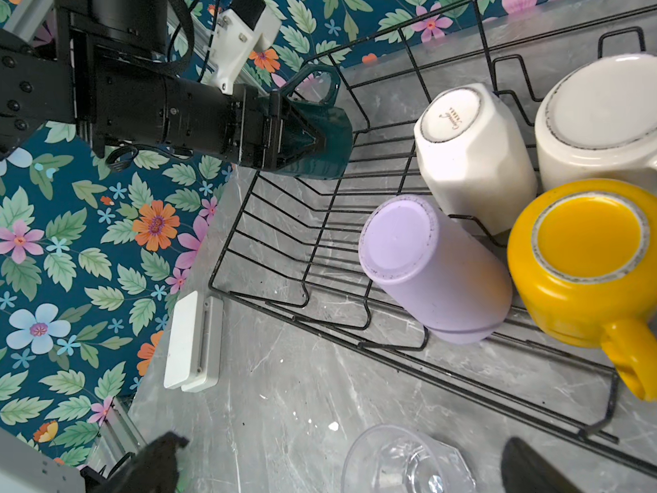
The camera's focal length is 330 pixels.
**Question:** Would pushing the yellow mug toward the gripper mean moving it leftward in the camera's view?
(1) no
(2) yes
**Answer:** 2

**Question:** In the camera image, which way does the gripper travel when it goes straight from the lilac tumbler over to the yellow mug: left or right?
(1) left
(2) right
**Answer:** 2

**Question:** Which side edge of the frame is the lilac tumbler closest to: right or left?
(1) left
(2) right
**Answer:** 2

